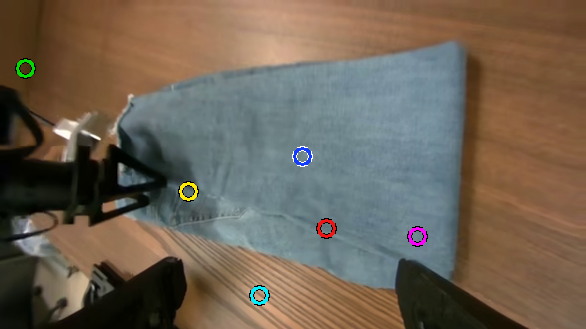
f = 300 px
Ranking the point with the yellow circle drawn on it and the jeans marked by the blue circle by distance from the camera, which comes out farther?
The point with the yellow circle drawn on it.
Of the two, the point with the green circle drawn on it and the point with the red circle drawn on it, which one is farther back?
The point with the green circle drawn on it.
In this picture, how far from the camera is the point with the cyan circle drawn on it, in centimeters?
38.5 centimetres.
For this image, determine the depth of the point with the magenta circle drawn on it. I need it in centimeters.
28.7 centimetres.
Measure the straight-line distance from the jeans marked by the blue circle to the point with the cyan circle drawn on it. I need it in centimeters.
19.2 centimetres.
